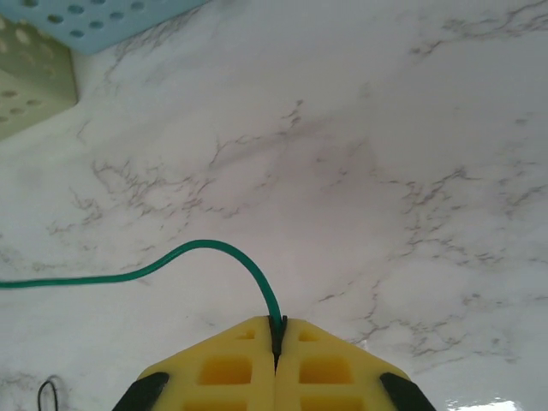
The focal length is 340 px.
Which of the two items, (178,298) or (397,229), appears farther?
(178,298)

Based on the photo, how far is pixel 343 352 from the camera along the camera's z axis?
0.235 ft

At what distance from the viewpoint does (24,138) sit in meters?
0.247

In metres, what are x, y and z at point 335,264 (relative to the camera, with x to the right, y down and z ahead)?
(0.033, 0.030, 0.181)

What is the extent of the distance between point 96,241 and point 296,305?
140 mm

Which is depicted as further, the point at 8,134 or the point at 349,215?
the point at 8,134

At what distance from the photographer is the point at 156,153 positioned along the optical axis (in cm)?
21.6

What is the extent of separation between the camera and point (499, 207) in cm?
16.1

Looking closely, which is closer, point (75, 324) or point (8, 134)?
point (75, 324)

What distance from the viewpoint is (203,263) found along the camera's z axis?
7.92 inches

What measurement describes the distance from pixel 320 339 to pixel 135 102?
0.204 metres

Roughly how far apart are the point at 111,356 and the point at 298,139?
179 mm

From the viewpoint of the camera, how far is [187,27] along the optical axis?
0.216m

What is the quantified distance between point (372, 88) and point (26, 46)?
203 mm

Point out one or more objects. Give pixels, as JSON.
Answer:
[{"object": "green cable", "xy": [205, 244]}]

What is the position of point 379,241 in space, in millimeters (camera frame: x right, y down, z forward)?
(55, 18, 175)

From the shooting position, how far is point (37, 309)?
0.233 metres

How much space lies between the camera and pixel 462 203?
0.166m
